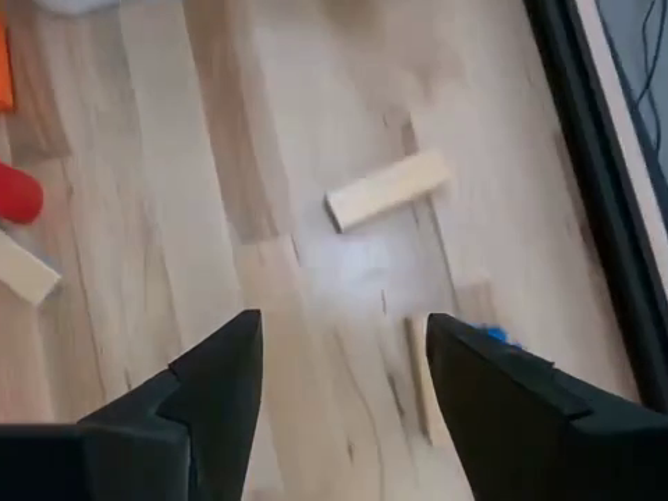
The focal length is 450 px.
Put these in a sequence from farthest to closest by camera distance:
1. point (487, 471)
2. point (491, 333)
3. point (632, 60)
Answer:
point (632, 60) > point (491, 333) > point (487, 471)

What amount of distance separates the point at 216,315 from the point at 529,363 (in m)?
0.23

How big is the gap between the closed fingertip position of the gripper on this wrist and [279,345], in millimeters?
179

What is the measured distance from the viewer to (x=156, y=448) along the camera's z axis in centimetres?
4.7

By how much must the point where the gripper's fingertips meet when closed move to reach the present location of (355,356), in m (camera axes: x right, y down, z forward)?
(0.009, 0.047, 0.173)

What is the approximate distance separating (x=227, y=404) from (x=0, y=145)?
308 millimetres

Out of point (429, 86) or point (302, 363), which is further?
point (429, 86)

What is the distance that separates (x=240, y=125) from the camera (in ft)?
0.96

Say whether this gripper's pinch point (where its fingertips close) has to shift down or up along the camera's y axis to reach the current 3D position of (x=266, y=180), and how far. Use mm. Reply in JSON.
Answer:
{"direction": "up", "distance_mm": 65}

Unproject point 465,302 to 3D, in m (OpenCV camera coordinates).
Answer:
(0.082, 0.033, 0.290)

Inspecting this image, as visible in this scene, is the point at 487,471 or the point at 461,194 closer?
the point at 487,471

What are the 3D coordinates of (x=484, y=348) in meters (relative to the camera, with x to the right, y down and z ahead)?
(0.028, 0.018, 0.085)

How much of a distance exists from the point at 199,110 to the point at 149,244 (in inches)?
3.69

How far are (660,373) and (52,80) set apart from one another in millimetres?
423

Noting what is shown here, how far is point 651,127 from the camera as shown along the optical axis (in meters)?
1.22

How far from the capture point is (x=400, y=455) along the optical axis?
27.7 centimetres

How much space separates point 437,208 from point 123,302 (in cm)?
20.9

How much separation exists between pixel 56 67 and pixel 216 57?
0.355 ft

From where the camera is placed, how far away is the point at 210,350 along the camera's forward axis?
81mm

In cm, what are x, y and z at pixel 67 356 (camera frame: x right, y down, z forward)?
(-16.7, 6.7, 27.1)

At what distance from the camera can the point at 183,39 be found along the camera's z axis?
0.979 ft

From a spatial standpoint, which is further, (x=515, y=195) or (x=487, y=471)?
(x=515, y=195)

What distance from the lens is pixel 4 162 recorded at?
28.2cm

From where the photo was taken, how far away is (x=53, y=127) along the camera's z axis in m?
0.29

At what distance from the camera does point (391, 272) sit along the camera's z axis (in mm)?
289

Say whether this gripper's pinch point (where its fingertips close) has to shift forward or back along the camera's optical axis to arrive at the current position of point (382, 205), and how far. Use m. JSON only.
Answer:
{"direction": "forward", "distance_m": 0.169}

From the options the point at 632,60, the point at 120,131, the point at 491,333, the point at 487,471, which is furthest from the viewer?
the point at 632,60
